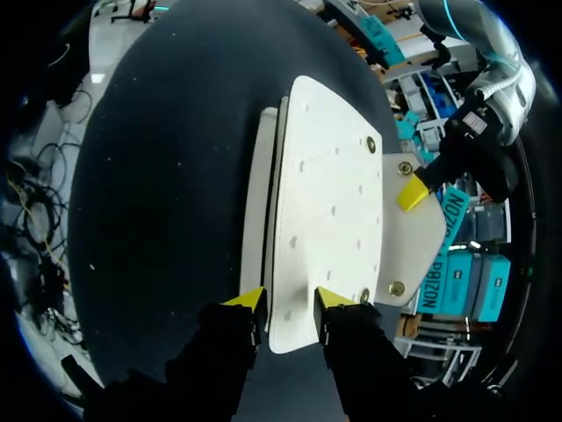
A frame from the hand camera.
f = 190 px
**Question:** Is the point at (430, 171) set back farther from the camera than the point at (219, 251)? (Y/N)
**Answer:** Y

**Question:** How far away from the viewer does the point at (195, 325) sit, in mm? Leave out the unit.
**Answer:** 111

**Question:** What is the direct line distance between the point at (148, 269) and the point at (430, 171), in mm? Leave out the unit.
**Answer:** 268

